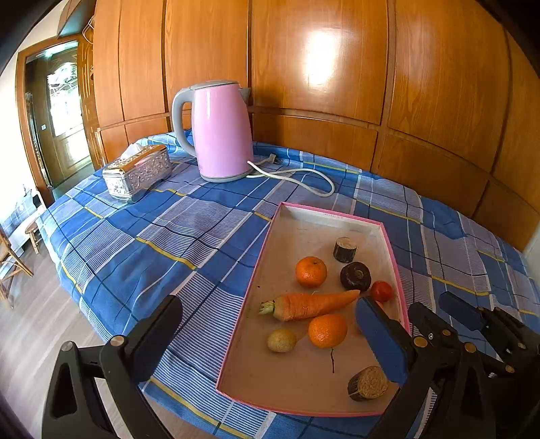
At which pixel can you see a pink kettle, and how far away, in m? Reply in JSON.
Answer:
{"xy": [221, 131], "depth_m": 0.409}

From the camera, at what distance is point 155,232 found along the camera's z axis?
0.339 metres

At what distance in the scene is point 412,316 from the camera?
12.9 centimetres

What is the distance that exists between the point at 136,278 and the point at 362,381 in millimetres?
307

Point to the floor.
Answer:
(30, 304)

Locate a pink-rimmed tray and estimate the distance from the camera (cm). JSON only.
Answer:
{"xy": [266, 243], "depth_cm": 28.1}

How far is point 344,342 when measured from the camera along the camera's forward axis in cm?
19.6

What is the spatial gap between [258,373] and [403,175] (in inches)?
22.68

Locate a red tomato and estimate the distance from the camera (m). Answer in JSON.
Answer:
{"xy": [381, 291], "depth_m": 0.228}

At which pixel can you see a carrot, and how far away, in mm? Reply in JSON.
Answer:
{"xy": [310, 304], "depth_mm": 208}

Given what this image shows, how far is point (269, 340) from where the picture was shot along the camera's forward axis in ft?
0.607

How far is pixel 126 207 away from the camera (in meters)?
0.408

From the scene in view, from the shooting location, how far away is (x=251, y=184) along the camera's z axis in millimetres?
467

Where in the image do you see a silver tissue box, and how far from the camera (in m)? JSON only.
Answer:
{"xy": [138, 172], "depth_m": 0.417}

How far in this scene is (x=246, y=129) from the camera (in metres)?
0.441

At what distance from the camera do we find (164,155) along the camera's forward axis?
0.483 meters

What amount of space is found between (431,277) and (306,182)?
1.140 ft

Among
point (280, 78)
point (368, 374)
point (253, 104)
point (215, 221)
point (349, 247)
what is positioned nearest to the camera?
point (368, 374)

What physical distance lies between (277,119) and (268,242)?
42.4 cm

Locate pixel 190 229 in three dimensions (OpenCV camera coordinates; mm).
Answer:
(-136, -11, 343)

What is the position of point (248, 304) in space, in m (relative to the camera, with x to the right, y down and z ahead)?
(-0.022, 0.077, 0.222)

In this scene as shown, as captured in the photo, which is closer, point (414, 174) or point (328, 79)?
point (328, 79)

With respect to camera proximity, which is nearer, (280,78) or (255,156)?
(280,78)
